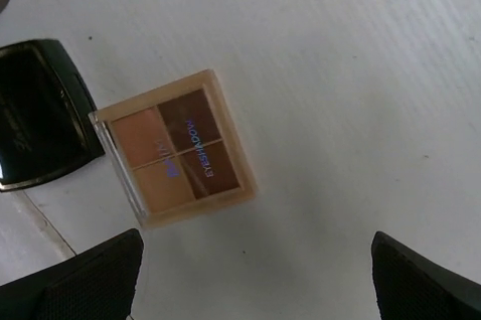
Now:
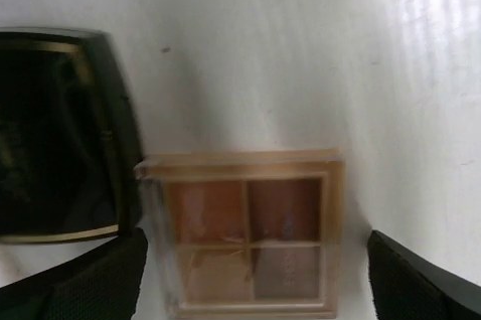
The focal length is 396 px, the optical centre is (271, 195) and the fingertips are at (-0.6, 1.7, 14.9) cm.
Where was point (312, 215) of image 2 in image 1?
[208, 118]
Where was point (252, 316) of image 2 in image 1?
[198, 212]
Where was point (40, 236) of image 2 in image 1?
[43, 176]
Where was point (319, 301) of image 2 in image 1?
[240, 187]
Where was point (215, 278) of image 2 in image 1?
[163, 187]
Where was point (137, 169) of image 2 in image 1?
[90, 116]
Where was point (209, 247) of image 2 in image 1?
[151, 162]
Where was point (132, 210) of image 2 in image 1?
[94, 147]
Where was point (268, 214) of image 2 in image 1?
[178, 126]
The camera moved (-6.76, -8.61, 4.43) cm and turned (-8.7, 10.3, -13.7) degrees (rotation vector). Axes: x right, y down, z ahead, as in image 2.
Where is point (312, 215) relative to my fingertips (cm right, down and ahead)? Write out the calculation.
In image 1: (208, 118)
Lens distortion: small
With the camera's turn undone = (208, 118) rotated by (8.7, -10.3, 13.7) degrees = (158, 26)
Disparity in y = 26 - 215 = -189 px
Pixels from centre = 26 - 195 = -169 px
Depth = (focal length * move down - pixels from centre * move ahead) / disparity = (396 * (-8.61) - (-169) * 4.43) / (-189) = (-3409.56 - (-748.67)) / (-189) = -2660.89 / (-189) = 14.1 cm
Right of the camera = (x - centre x) * depth / focal length = (312 - 271) * 14.1 / 396 = 1.5 cm
Down from the camera = (y - centre y) * depth / focal length = (215 - 195) * 14.1 / 396 = 0.7 cm
Offset = (right, down, depth) - fingertips = (1.5, 0.7, 14.1) - (-0.6, 1.7, 14.9) = (2.1, -1.0, -0.8) cm
Between the fingers? maybe
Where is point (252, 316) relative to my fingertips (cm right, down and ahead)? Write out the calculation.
In image 1: (198, 212)
Lens distortion: small
With the camera's turn undone = (198, 212) rotated by (8.7, -10.3, 13.7) degrees = (126, 124)
Disparity in y = 124 - 316 = -192 px
Pixels from centre = 124 - 195 = -71 px
Depth = (focal length * move down - pixels from centre * move ahead) / disparity = (396 * (-8.61) - (-71) * 4.43) / (-192) = (-3409.56 - (-314.53)) / (-192) = -3095.03 / (-192) = 16.1 cm
Right of the camera = (x - centre x) * depth / focal length = (252 - 271) * 16.1 / 396 = -0.8 cm
Down from the camera = (y - centre y) * depth / focal length = (316 - 195) * 16.1 / 396 = 4.9 cm
Offset = (right, down, depth) - fingertips = (-0.8, 4.9, 16.1) - (-0.6, 1.7, 14.9) = (-0.2, 3.2, 1.2) cm
Between the fingers? no
